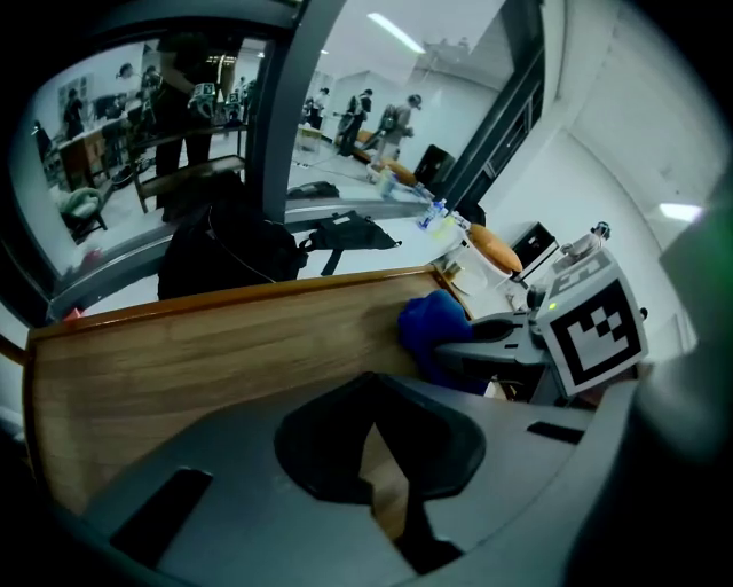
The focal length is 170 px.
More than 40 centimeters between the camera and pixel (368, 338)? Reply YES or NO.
NO
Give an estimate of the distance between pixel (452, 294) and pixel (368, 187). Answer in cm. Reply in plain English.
In the real scene, pixel (452, 294) and pixel (368, 187) are separated by 127.3 centimeters, point to point.
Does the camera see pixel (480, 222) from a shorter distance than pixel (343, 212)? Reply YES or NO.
NO
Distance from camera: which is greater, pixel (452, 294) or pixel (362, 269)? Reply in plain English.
Looking at pixel (452, 294) and pixel (362, 269), the one further back is pixel (362, 269).
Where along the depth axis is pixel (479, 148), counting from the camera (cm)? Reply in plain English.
From the viewpoint of this photo, pixel (479, 148) is 112.1 centimeters away.
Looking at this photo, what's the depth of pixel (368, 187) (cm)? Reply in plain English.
The distance from the camera to pixel (368, 187) is 123.4 centimeters.
